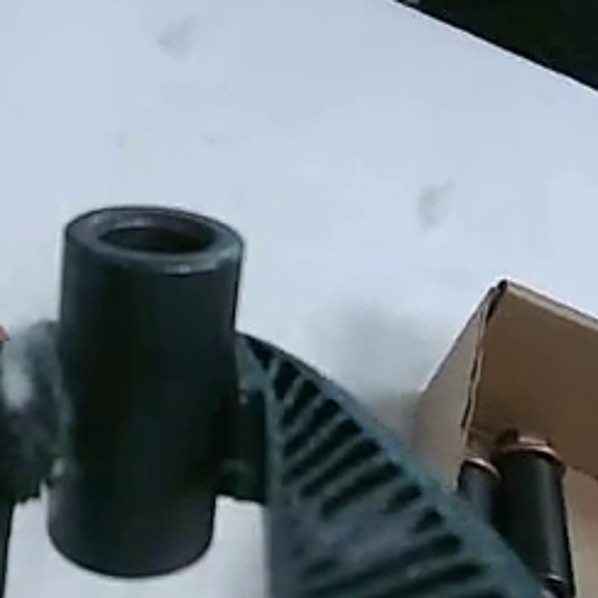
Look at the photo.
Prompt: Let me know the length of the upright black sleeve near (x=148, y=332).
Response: 4 centimeters

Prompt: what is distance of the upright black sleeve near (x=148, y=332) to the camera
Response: 12 centimeters

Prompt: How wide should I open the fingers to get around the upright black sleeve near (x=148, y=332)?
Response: 2 centimeters

